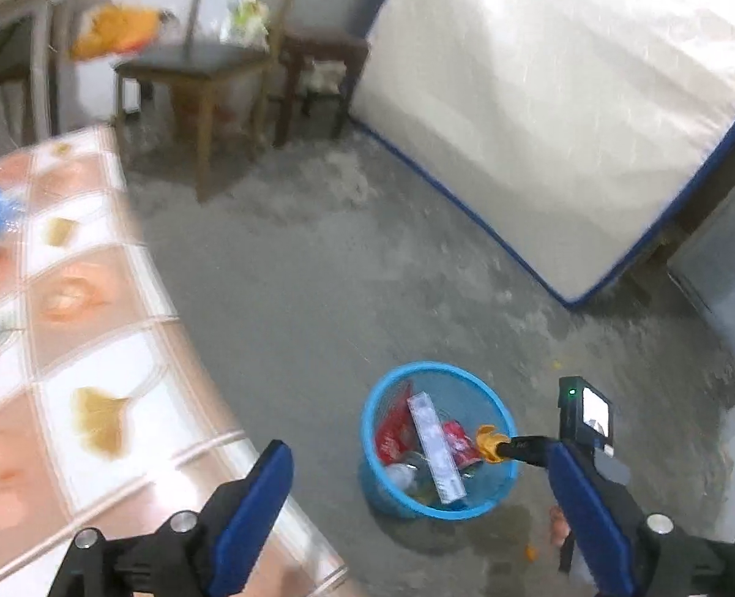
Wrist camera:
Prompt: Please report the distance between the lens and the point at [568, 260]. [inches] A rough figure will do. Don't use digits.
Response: forty-four inches

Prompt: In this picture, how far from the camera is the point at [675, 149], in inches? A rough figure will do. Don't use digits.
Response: thirty inches

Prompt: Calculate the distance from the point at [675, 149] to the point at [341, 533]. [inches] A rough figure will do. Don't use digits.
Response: fifty inches

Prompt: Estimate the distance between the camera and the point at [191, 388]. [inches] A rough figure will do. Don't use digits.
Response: eight inches

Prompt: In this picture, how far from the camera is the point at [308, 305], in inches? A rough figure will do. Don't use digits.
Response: thirty-five inches

